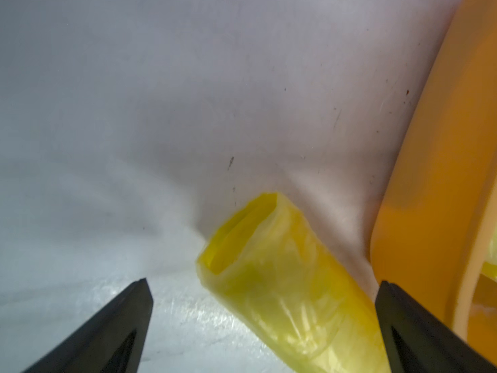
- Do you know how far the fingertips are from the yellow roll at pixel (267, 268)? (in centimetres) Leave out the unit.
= 1.3
